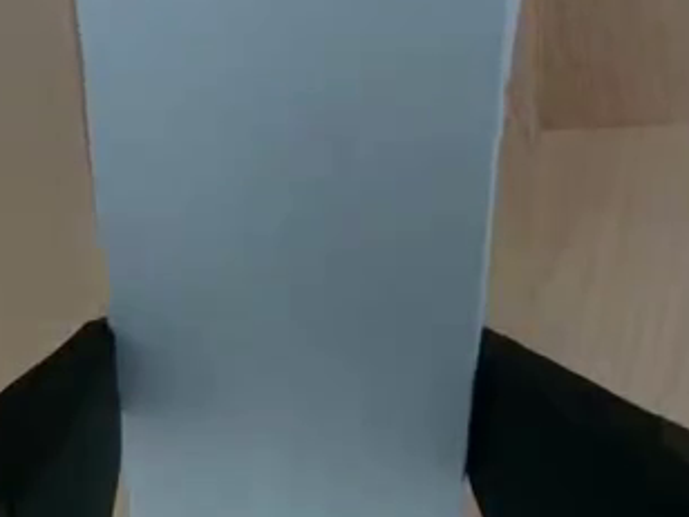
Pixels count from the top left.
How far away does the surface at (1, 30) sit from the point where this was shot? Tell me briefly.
Roughly 0.136 m.
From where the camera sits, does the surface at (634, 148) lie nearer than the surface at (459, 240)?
nope
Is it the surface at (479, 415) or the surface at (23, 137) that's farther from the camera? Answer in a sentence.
My answer is the surface at (23, 137).
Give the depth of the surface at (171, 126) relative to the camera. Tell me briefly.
0.084 m.
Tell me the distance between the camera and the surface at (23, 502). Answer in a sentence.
It's 0.059 m away.
